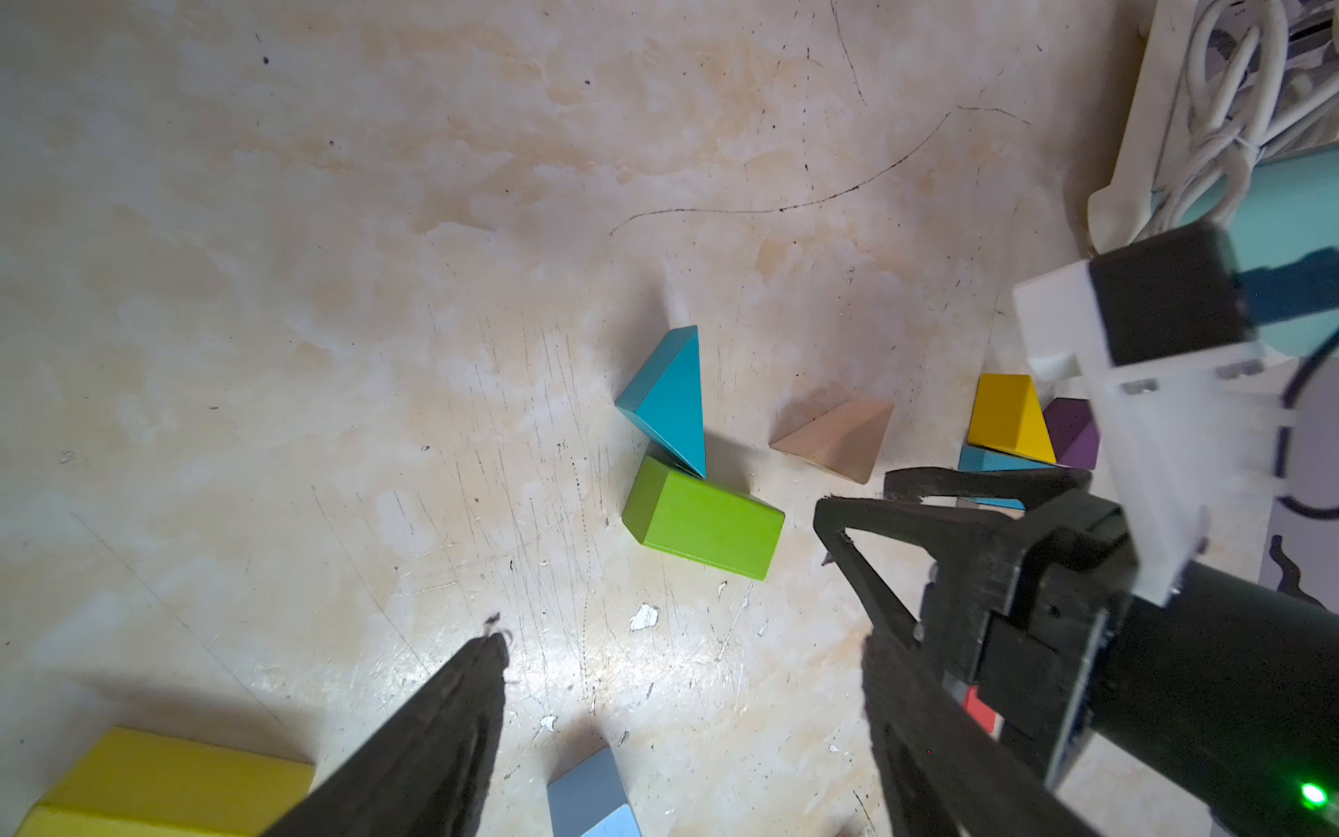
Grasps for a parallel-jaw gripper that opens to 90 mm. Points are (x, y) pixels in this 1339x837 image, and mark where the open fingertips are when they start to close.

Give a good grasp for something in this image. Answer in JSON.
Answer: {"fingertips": [[817, 400], [847, 490]]}

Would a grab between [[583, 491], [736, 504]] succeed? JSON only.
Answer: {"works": false, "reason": "finger_hits_object"}

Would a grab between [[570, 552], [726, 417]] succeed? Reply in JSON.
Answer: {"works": true}

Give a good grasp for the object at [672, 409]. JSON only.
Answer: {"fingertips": [[615, 550], [709, 437]]}

